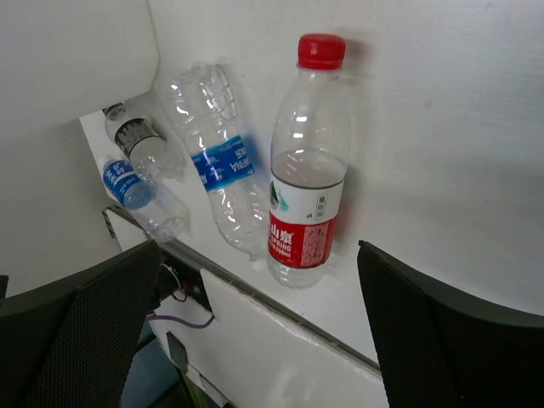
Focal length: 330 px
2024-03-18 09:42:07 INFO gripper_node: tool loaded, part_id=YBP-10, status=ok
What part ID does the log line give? The log line gives the part ID YBP-10.
Which of the red-labelled bottle at column 308, row 170 and point column 274, row 224 is at the greater distance from the camera? point column 274, row 224
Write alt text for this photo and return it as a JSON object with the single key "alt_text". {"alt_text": "Clear plastic bottles on a white surface, seen between two dark gripper fingers, with a red-capped bottle in the middle."}
From where this photo was taken, how far away is the blue-labelled bottle at column 219, row 166? Give it in millimetres. 333mm
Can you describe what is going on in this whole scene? Several clear plastic bottles are on a white surface, and the one nearest the centre has a red cap and a red and white label. Other bottles to its left include some with blue labels. Two dark gripper fingers reach in from the bottom corners of the view.
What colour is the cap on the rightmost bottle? The cap on the rightmost bottle is red.
